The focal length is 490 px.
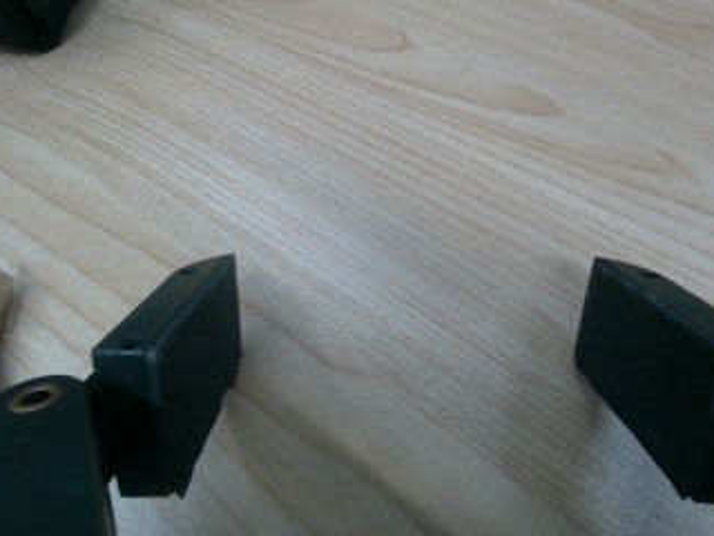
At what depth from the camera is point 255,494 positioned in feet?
0.296

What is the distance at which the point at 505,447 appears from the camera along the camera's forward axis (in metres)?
0.094

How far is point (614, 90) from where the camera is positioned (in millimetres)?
140

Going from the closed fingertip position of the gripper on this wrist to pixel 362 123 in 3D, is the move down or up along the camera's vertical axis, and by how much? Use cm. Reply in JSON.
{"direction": "up", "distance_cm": 4.6}

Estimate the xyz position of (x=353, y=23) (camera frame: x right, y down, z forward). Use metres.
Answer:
(-0.001, -0.079, 0.156)

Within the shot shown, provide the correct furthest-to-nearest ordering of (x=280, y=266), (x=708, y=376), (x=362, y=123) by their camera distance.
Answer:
(x=362, y=123) → (x=280, y=266) → (x=708, y=376)

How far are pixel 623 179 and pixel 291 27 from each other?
0.360ft

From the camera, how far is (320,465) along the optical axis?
93 millimetres

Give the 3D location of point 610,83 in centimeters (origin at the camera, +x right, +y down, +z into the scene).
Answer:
(7.5, -5.4, 14.1)

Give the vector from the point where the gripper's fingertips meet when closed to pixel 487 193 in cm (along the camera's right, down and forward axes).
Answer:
(2.3, -2.5, 1.0)

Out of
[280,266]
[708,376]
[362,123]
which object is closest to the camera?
[708,376]

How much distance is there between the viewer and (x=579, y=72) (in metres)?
0.144

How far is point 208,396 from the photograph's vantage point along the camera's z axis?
7.6cm

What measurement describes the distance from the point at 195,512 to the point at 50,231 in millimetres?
77

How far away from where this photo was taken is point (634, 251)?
11.4 centimetres

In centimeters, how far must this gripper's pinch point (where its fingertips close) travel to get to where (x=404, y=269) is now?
0.6

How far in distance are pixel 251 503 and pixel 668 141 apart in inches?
5.37

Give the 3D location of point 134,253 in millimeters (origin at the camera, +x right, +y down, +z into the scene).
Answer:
(-53, -3, 116)

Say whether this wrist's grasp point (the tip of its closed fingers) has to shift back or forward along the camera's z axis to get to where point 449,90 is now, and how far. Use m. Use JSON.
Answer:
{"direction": "forward", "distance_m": 0.028}

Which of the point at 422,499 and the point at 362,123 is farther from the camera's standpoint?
the point at 362,123

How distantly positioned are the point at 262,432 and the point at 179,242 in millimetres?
50

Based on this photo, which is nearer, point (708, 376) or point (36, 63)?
point (708, 376)

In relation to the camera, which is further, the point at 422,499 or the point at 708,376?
the point at 422,499

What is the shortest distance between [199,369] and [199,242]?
51mm

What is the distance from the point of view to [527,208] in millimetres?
120

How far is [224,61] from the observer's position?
148 mm

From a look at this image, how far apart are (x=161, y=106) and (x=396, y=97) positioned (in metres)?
0.067
